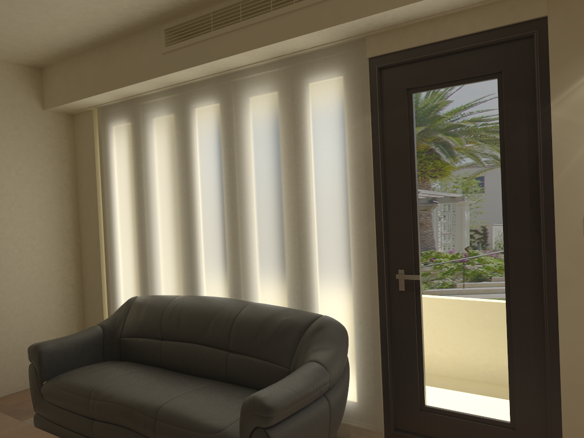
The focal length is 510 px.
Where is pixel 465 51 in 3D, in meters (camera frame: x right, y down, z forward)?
(0.97, -0.94, 2.83)

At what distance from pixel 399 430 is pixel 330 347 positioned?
0.74 metres

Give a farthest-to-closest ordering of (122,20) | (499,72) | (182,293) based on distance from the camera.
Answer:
(182,293) → (122,20) → (499,72)

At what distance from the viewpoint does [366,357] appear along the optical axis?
10.6 ft

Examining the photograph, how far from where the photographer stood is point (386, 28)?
3011mm

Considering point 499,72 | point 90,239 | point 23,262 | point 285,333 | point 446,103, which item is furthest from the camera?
point 90,239

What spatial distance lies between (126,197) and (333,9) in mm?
2627

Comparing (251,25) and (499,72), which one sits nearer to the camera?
(499,72)

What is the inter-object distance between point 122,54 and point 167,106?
1.75 ft

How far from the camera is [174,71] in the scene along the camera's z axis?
3763mm

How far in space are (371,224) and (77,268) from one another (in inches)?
131

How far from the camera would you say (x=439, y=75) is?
9.58ft

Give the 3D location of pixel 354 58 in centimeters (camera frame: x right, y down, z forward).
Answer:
(39, -101, 319)

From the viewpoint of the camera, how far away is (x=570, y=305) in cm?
256

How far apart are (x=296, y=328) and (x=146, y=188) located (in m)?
2.07

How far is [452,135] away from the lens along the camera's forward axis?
2925 mm

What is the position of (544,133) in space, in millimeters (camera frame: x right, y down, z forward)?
(1295, -438, 2596)

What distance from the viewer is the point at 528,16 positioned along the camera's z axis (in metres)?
2.60

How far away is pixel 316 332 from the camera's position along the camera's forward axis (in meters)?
3.08

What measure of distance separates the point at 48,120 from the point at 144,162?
4.04 ft

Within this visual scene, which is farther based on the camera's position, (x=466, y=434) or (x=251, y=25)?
(x=251, y=25)

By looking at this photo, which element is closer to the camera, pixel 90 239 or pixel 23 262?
pixel 23 262

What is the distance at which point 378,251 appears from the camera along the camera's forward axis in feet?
10.4
